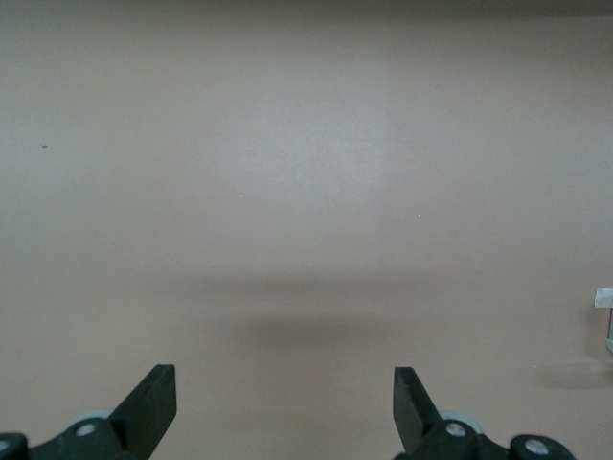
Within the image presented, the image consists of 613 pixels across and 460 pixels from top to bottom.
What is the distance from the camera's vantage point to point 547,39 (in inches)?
21.58

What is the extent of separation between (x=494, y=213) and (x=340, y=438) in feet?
1.428

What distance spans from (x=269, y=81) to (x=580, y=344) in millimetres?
638

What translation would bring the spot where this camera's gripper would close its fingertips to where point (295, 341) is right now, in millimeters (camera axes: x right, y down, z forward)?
(-12, 108, 425)

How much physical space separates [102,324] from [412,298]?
1.619 feet

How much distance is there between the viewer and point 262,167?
56.7 cm

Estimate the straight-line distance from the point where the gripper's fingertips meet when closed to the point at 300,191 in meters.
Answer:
0.425

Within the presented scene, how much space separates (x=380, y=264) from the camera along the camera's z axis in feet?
1.895

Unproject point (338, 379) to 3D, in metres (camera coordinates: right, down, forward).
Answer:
(0.047, 0.232, 0.593)

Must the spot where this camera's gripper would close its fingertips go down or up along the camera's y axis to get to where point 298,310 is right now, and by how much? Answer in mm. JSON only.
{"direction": "down", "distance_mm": 59}

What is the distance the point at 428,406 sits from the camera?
0.385 feet

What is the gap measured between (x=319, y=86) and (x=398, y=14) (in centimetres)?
15.8

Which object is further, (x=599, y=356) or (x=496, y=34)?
(x=599, y=356)

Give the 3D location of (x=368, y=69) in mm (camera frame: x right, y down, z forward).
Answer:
(88, -247, 554)

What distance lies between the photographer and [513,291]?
580mm

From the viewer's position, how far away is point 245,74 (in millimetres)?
556

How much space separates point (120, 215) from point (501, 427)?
0.697 m

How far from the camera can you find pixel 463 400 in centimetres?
59.4

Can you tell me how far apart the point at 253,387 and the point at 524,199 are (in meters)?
0.518

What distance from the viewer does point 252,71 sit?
555mm

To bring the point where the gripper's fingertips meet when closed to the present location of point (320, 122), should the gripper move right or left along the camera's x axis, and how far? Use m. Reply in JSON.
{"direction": "right", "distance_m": 0.027}

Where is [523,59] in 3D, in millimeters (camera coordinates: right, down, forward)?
(320, -261, 551)

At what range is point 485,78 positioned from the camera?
1.815 feet
